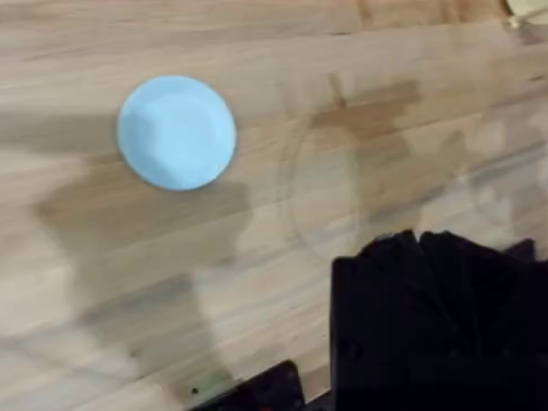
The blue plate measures 11.5 centimeters across.
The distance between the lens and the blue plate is 42.8 centimeters.
